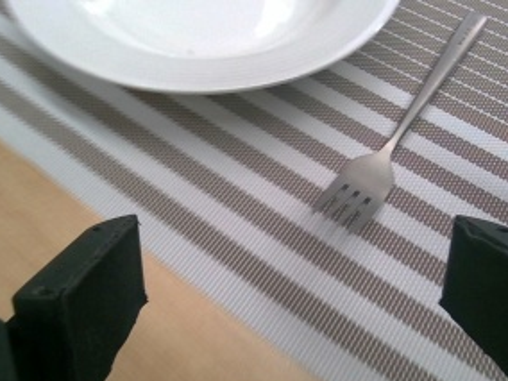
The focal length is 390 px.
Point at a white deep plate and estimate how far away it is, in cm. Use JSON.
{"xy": [192, 47], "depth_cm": 21.5}
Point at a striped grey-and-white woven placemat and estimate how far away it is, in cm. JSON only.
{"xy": [219, 165], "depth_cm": 18.9}
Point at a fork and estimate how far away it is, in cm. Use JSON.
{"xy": [353, 199], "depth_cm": 18.1}
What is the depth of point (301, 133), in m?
0.20
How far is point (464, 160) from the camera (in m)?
0.19
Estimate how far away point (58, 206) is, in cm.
17.7
